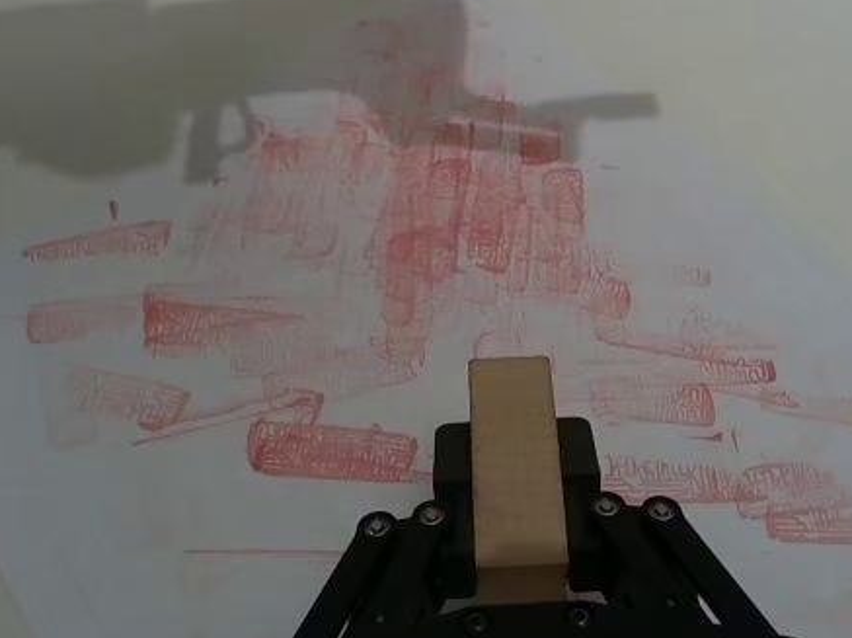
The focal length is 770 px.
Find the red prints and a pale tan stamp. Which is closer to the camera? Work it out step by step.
Red prints: at (338, 451), depth ≈ 18.6 cm
Pale tan stamp: at (511, 430), depth ≈ 15.2 cm
Comparison: 15.2 < 18.6
Answer: pale tan stamp
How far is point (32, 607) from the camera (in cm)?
16.6
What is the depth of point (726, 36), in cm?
25.3
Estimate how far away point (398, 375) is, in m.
0.197
